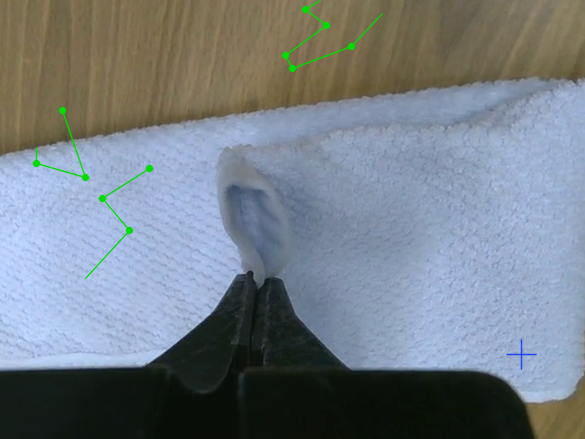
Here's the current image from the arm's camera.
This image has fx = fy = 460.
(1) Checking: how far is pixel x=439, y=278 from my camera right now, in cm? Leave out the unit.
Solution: 17.0
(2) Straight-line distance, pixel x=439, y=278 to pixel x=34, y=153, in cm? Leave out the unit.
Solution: 16.8
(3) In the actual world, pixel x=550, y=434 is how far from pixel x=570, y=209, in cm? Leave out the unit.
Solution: 13.3
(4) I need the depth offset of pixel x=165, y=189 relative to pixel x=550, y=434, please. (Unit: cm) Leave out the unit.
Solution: -3.6
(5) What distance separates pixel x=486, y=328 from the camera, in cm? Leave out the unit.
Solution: 17.5
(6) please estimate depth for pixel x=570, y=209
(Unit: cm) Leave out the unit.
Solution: 15.8
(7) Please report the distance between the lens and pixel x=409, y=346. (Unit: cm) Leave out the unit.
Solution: 18.0
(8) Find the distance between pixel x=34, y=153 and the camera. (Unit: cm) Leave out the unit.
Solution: 18.2
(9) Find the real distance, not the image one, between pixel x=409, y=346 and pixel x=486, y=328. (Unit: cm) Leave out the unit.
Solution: 3.0
